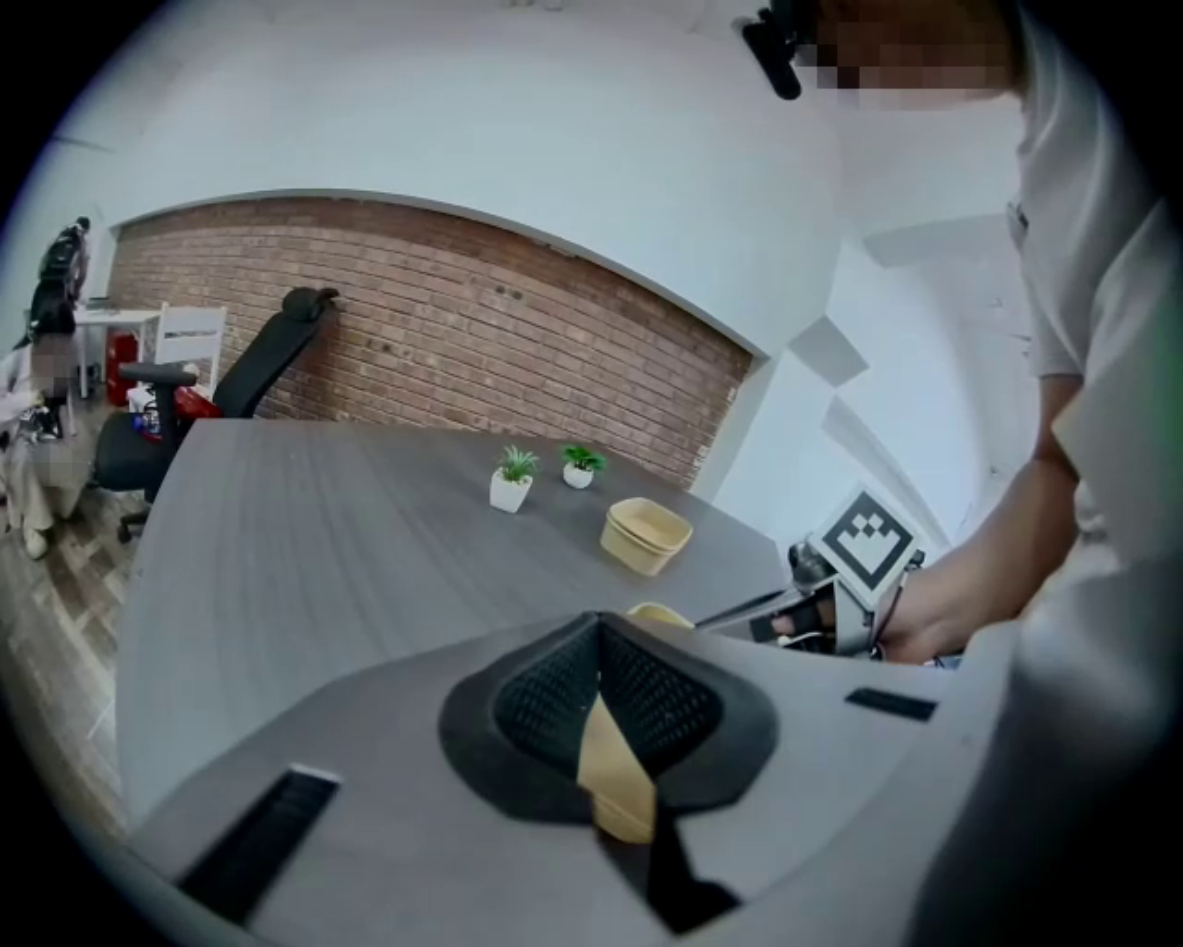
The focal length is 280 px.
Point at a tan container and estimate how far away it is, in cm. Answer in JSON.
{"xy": [651, 524], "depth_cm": 51.7}
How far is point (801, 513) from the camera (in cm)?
150.0
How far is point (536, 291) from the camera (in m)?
0.971
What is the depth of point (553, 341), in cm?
105.0
